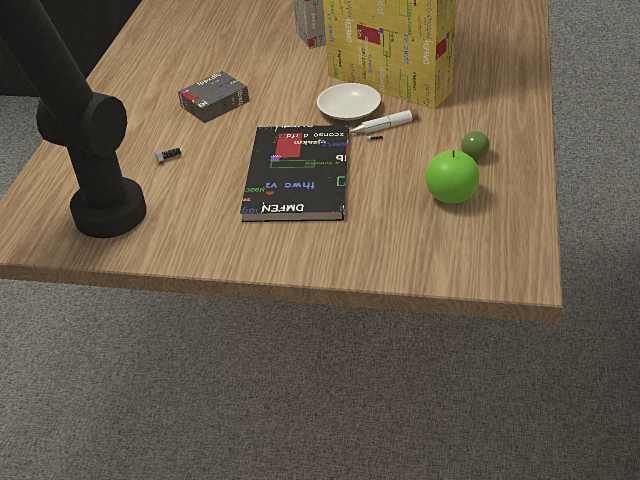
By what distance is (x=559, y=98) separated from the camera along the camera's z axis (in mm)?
2567

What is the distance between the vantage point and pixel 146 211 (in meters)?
1.155

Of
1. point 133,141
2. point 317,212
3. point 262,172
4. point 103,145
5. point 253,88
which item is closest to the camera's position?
point 103,145

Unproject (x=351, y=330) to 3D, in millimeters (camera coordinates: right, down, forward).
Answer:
(71, 205, 1925)

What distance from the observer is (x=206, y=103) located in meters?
1.295

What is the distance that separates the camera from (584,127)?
244.7cm

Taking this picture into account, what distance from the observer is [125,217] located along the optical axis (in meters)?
1.105

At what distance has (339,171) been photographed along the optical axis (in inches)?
45.93

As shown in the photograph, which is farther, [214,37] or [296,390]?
[296,390]

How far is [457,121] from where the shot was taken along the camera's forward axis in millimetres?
1264

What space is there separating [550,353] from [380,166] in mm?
838

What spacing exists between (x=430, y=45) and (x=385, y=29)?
0.077 meters

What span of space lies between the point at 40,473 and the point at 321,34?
102.1 centimetres

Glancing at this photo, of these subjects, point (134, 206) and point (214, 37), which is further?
point (214, 37)

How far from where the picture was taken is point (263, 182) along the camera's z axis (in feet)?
3.805

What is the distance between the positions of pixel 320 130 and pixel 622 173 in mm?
1314

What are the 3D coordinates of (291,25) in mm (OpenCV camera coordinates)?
(-51, -385, 1525)
